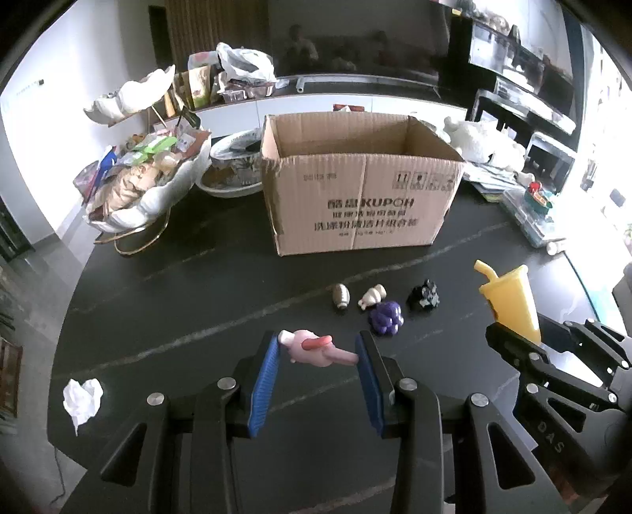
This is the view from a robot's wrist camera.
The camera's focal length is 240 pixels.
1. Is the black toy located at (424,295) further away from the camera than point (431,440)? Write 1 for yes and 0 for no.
1
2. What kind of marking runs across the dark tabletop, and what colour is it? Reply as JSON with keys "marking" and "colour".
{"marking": "marble-like veins", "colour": "light grey"}
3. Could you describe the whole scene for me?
A robot gripper with blue pads is positioned over a dark tabletop, with a small pink toy between its fingers. Several other small toys, a cardboard box and a crumpled white tissue sit on the table, while a second gripper on the right has a yellow cup with a straw. Behind them are a white dish full of packaged items, a large dark screen and assorted household clutter.
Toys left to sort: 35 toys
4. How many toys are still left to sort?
35 toys
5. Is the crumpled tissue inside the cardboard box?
No, the crumpled tissue is lying on the tabletop.
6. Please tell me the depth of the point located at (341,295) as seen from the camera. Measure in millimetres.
Around 281 mm.
